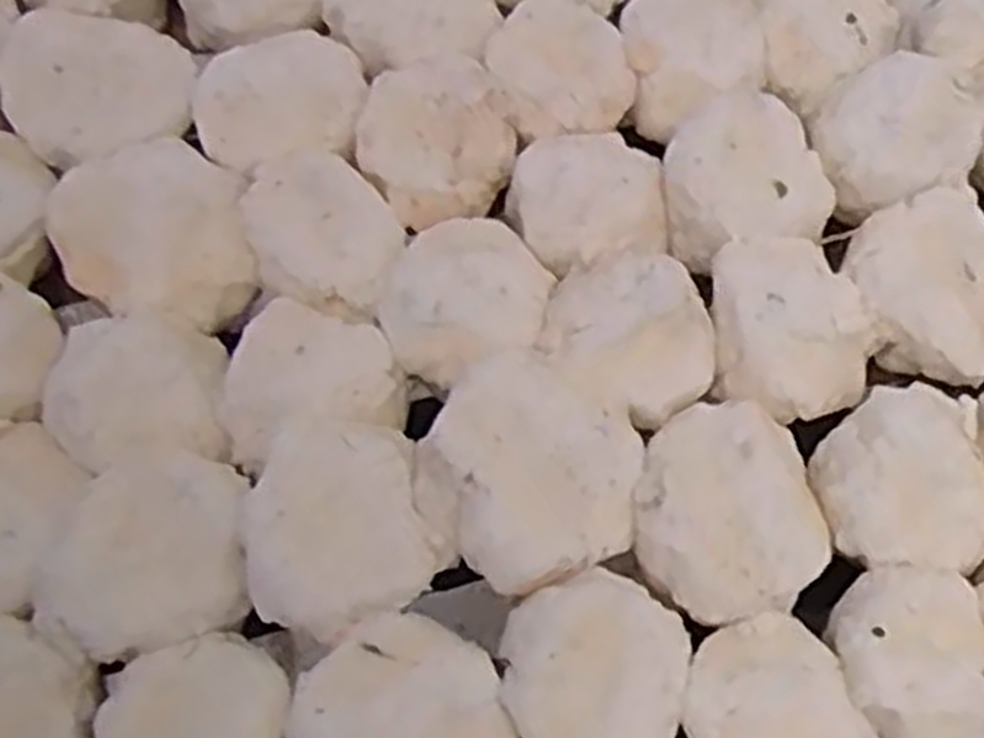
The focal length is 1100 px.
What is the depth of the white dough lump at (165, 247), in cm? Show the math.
Opposite edges: (47, 234), (244, 234)
True size ≈ 8.2 cm
Apparent size = 244 - 47 = 197 px
Depth = focal length * true size / apparent size = 1100 * 8.2 / 197 = 45.8 cm
